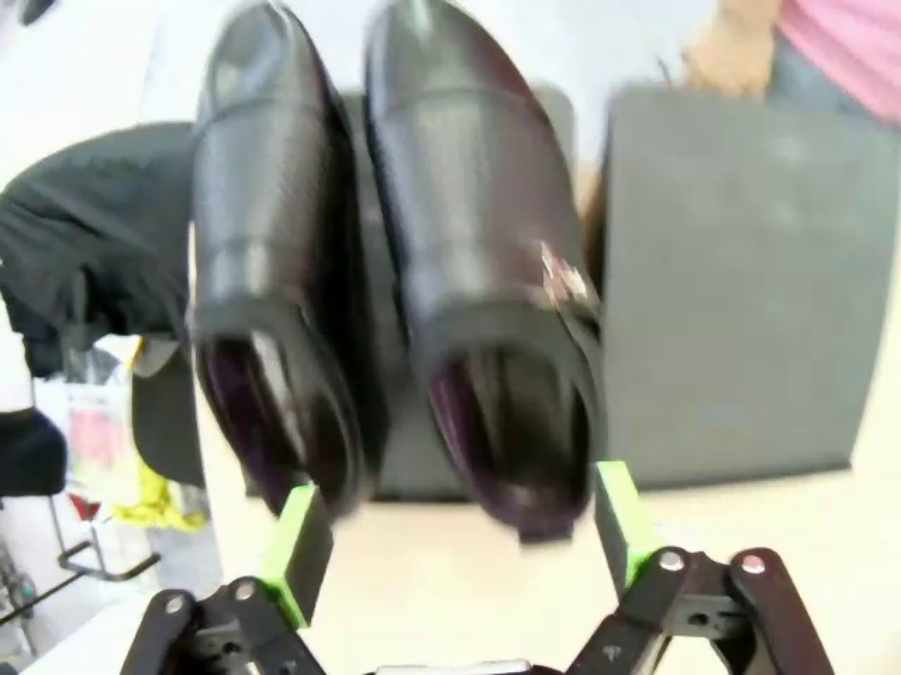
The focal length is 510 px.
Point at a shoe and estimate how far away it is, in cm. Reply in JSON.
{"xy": [499, 298], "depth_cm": 17.6}
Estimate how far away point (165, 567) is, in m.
1.41
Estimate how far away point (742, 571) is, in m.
0.09
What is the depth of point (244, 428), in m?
0.21
